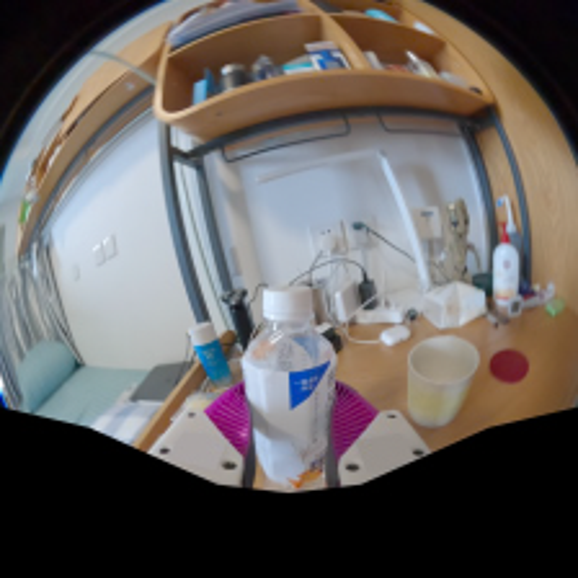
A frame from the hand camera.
The wooden desk at (x=388, y=370) is how far from the point at (x=107, y=354)?
(A) 1801 mm
(B) 2669 mm
(C) 3955 mm
(D) 1215 mm
Answer: D
What's the camera depth reading for the wooden desk at (x=388, y=370)?
(A) 327 mm
(B) 200 mm
Answer: A
From the camera's point of view, is the point at (x=447, y=365) more than 400 mm away?
(A) Yes
(B) No
Answer: B
How far does the camera sit from the point at (x=408, y=287)?
(A) 329 mm
(B) 186 mm
(C) 581 mm
Answer: C
Which of these is closer to the viewer: the point at (x=107, y=354) or the point at (x=396, y=408)?
(A) the point at (x=107, y=354)
(B) the point at (x=396, y=408)
Answer: B
